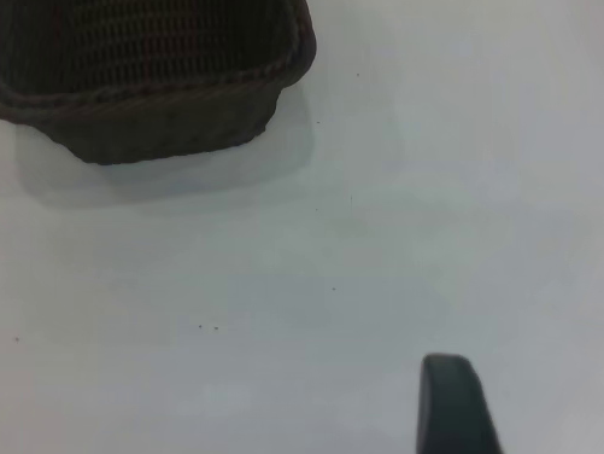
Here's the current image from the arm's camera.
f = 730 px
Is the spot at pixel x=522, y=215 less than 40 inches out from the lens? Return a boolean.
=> True
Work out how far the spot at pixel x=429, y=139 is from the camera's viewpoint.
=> 542 millimetres
